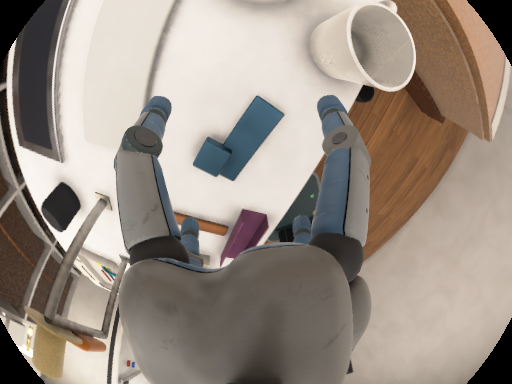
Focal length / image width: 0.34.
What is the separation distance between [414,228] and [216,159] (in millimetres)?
2705

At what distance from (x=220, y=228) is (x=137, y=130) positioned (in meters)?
0.28

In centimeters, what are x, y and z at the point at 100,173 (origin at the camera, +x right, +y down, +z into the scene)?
(-30.4, -3.6, 23.7)

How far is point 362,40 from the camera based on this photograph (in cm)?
13.1

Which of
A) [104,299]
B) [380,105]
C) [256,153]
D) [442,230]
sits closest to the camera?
[256,153]

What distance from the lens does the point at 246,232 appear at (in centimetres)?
35.4

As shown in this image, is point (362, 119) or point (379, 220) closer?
point (362, 119)

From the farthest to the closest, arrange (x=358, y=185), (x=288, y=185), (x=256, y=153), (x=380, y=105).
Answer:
(x=380, y=105), (x=288, y=185), (x=256, y=153), (x=358, y=185)

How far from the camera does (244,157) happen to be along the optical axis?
244mm

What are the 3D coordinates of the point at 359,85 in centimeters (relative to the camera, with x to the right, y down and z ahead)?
(14.9, -15.3, 18.2)

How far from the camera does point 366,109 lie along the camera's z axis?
34.31 inches

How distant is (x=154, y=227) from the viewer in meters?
0.05

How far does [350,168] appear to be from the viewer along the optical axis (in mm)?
61

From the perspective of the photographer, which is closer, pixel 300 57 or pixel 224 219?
pixel 300 57

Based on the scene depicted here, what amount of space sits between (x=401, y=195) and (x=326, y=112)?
2.03m

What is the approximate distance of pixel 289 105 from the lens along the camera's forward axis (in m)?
0.20

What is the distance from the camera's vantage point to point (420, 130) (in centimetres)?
93.5

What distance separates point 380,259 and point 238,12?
300.4cm

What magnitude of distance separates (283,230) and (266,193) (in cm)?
86.2

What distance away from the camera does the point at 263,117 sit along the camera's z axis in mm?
209

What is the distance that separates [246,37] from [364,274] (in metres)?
3.15

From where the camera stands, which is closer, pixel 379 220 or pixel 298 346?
pixel 298 346

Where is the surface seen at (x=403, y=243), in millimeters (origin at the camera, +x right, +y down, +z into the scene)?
(2103, 734, 1732)
